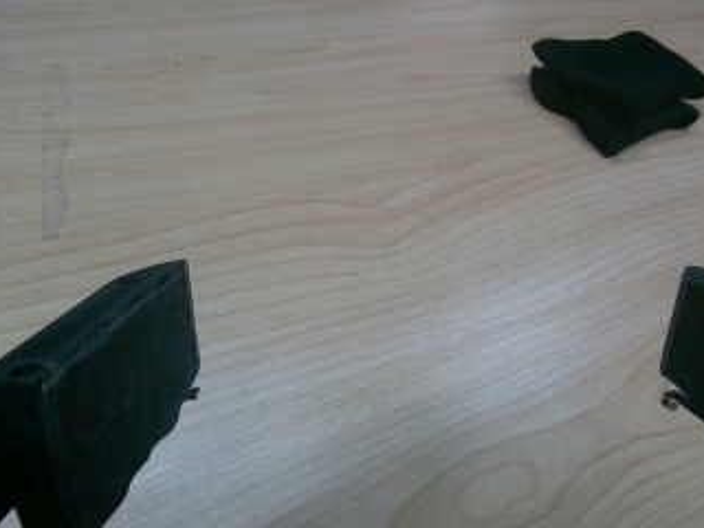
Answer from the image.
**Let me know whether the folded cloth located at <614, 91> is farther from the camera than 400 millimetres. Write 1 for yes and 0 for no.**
0

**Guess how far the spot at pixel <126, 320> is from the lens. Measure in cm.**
7.0 centimetres

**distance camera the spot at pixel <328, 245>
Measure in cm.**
18.7 centimetres

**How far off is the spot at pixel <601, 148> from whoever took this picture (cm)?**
24.3 centimetres

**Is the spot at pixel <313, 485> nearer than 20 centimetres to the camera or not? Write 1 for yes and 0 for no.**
1

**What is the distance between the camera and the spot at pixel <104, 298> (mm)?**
75 millimetres

